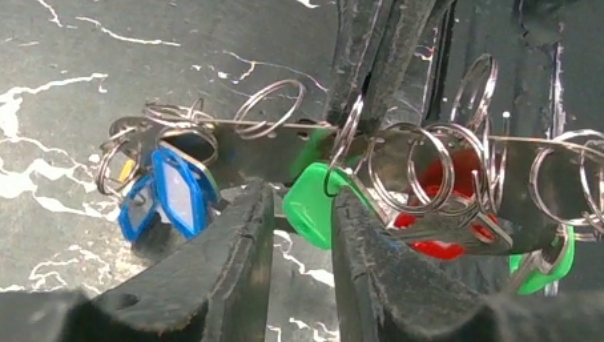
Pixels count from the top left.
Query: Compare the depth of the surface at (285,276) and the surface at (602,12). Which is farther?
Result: surface at (602,12)
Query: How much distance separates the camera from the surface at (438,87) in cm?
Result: 30.6
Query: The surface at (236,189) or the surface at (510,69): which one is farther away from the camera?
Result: surface at (510,69)
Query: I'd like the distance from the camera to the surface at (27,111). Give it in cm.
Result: 26.5
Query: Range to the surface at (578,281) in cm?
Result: 27.3
